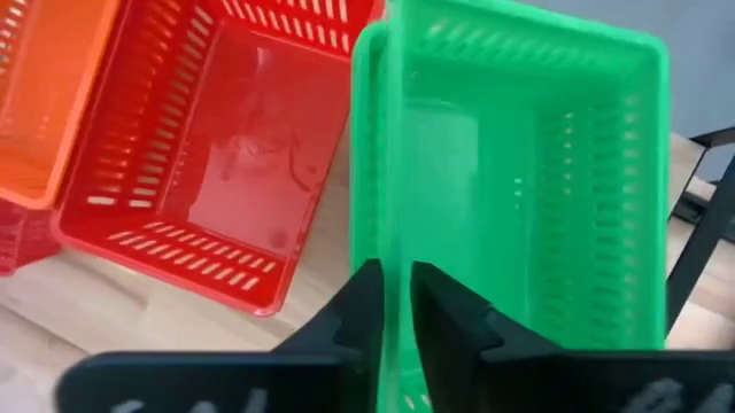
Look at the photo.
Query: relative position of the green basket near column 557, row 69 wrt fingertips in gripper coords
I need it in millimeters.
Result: Approximately 70 mm to the right, 56 mm up and 68 mm forward.
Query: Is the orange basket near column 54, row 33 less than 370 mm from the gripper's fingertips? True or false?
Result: true
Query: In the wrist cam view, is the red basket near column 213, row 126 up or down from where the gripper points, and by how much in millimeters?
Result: You need 21 mm up.
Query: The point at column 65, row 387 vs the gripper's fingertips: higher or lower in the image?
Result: The point at column 65, row 387 is lower in the image.
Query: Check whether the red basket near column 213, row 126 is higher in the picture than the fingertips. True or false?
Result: True.
